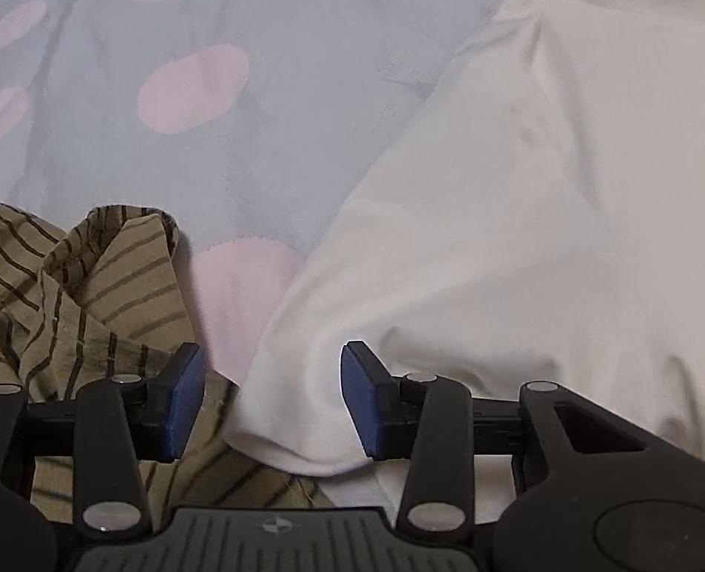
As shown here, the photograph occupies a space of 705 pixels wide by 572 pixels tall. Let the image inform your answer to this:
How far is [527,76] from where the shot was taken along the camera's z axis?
0.851 feet

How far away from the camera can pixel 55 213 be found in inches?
11.04

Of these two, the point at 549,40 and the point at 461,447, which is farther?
the point at 549,40

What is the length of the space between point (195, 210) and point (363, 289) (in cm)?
10.4

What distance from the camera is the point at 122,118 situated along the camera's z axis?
30.5 centimetres

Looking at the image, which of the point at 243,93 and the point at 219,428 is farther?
the point at 243,93

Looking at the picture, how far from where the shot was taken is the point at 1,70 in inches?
14.75

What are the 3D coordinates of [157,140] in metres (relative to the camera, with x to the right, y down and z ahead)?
(-0.108, -0.081, 0.289)

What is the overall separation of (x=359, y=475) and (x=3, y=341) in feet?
0.488

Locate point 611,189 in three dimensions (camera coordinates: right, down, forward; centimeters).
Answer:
(11.5, -3.9, 22.3)

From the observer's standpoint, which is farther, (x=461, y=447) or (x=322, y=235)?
(x=322, y=235)

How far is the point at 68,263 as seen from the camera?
19.8 centimetres

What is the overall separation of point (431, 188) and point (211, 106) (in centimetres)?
13.7

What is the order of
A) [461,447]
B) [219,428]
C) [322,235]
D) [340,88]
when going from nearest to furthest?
[461,447] < [219,428] < [322,235] < [340,88]

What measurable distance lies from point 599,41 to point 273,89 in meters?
0.184

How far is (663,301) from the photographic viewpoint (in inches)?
7.79

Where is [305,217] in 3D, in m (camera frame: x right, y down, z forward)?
(-0.021, -0.030, 0.247)

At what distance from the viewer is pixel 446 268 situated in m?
0.214

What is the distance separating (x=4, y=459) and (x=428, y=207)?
0.197 meters

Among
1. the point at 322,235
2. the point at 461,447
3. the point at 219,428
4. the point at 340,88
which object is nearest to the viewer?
the point at 461,447

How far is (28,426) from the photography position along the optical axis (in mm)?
84

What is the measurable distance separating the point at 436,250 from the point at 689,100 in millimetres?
161

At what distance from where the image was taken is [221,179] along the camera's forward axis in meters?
0.266
